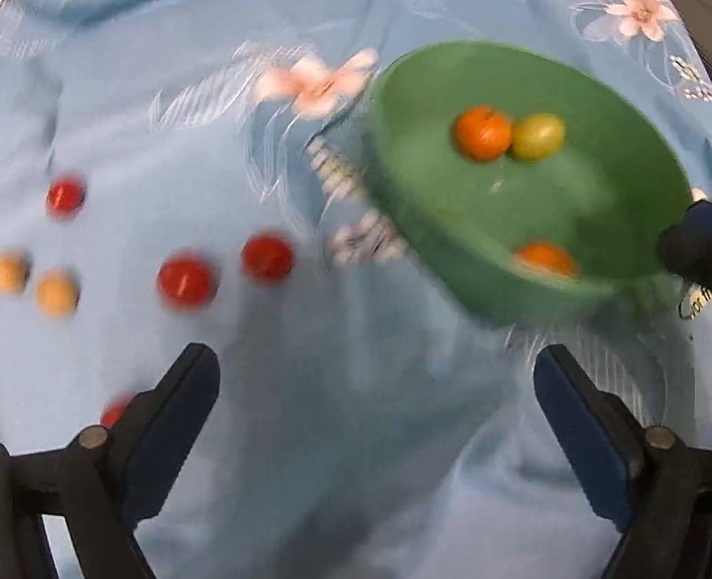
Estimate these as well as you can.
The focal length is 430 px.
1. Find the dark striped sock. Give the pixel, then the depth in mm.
dark striped sock not found
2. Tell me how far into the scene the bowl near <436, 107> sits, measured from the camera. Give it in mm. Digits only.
275
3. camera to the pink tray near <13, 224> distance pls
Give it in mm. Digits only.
not in frame
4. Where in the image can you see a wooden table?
wooden table not visible
